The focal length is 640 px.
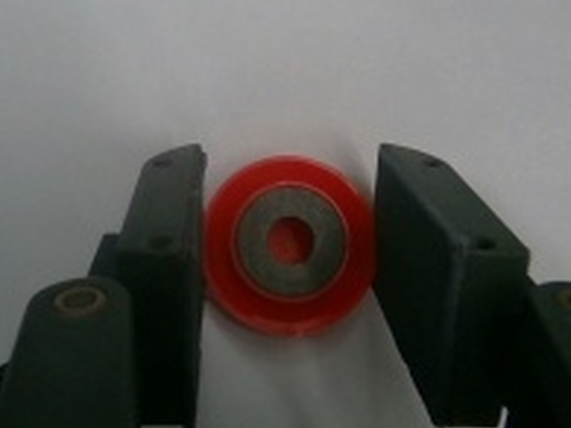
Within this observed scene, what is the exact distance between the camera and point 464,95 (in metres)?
0.12

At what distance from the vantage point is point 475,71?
0.395 feet

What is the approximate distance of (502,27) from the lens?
122 mm

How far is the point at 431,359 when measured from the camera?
7.8cm

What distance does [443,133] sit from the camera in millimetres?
119

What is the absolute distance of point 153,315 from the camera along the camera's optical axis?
72mm

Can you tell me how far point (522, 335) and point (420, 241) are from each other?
16mm

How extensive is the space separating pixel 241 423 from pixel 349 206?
0.145ft

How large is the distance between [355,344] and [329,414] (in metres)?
0.01

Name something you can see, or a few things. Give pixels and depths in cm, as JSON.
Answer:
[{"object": "small red disc", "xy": [288, 247], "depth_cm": 9.1}]

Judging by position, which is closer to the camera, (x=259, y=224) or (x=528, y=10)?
(x=259, y=224)

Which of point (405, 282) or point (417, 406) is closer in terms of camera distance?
point (405, 282)

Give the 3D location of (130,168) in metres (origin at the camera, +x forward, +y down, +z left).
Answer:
(0.114, -0.008, 0.029)

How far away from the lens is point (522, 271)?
0.07 m

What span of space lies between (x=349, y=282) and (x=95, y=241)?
0.05 metres

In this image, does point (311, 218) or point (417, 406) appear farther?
point (417, 406)

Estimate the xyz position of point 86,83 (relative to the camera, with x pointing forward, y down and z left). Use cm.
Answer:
(11.6, -2.5, 3.8)

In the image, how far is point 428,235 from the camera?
7.7cm
